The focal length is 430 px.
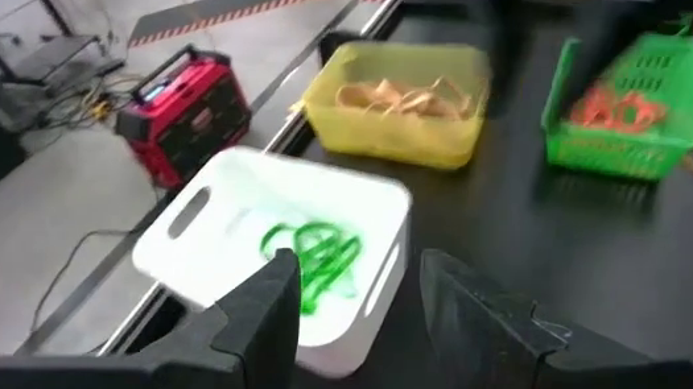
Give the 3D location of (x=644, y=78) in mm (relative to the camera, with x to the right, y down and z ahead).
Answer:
(307, -120, 454)

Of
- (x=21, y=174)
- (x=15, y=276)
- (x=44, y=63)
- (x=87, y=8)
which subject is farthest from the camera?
(x=87, y=8)

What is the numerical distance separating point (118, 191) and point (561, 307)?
76.92 inches

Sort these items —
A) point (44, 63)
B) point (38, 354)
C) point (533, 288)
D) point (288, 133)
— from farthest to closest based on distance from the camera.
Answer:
1. point (44, 63)
2. point (38, 354)
3. point (288, 133)
4. point (533, 288)

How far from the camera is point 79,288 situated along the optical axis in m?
1.538

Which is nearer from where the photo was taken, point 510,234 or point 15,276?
point 510,234

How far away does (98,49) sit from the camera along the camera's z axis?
2.929 meters

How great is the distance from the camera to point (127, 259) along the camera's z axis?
1.591 m

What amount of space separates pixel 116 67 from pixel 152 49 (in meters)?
0.265

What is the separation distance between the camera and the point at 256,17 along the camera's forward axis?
9.350ft

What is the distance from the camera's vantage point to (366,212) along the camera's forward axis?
14.33 inches

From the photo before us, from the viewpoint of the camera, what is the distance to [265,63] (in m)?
2.395

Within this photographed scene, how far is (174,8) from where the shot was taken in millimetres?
3254

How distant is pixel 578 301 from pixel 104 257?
1.716 metres

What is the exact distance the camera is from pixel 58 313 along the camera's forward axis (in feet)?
4.842

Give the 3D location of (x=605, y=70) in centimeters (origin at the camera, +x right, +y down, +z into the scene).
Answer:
(13.3, -6.4, 22.6)

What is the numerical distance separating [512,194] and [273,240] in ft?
0.755

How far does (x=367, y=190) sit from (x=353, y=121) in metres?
0.127

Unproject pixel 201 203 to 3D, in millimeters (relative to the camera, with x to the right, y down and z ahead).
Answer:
(-135, 9, 390)

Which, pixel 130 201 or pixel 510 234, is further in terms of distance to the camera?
pixel 130 201

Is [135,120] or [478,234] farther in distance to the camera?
[135,120]

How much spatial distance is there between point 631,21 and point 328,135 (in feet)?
1.018

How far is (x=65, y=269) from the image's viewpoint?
1.615 meters
